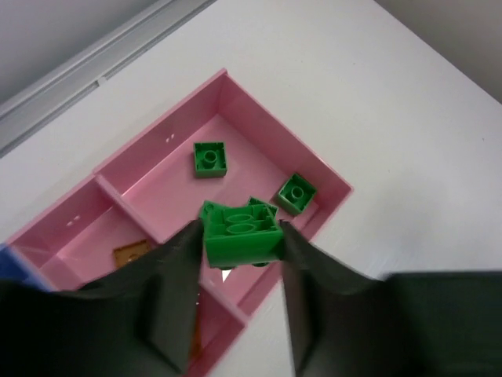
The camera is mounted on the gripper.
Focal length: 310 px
How far ahead along the tool axis is the narrow pink bin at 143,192 from the TCP?
[A] 11.3 centimetres [B] 24.1 centimetres [C] 51.7 centimetres

A

The green lego at 295,195: nearer than 30 centimetres to the end effector's fingertips?
[A] Yes [B] No

A

Relative to my fingertips, how far to the side is the narrow pink bin?
[A] 10.2 centimetres left [B] 10.2 centimetres right

A

